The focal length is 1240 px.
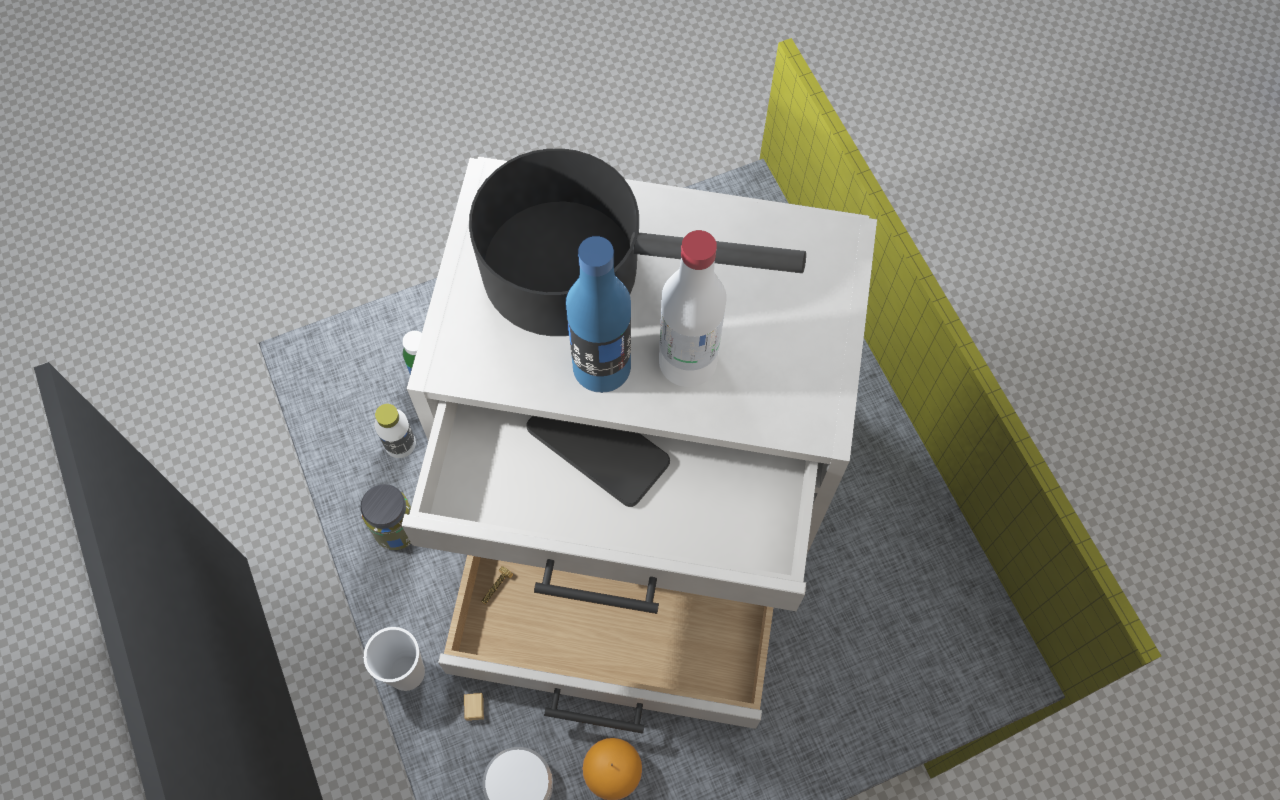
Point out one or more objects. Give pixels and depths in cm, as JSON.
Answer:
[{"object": "jar", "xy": [386, 515], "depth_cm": 157.8}]

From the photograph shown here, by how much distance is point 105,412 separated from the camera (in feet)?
8.590

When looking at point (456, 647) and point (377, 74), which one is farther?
point (377, 74)

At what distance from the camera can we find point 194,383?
2646 millimetres

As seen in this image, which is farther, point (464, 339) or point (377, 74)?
point (377, 74)

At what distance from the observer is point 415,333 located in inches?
65.82

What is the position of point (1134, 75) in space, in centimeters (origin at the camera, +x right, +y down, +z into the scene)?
(119.4, -78.4, 298.8)

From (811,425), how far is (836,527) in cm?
47.4

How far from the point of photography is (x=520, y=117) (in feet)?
9.603

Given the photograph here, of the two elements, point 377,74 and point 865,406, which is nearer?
point 865,406

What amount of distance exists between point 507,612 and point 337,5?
1.995m

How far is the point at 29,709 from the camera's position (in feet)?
7.779

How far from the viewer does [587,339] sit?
115.0 cm

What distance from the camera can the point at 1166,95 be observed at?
2.965 metres

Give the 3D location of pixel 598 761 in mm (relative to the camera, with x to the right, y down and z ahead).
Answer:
(-50, 438, 1498)

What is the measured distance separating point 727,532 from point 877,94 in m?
1.943

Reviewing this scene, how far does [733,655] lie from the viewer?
159.5cm

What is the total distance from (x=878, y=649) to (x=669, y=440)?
492mm
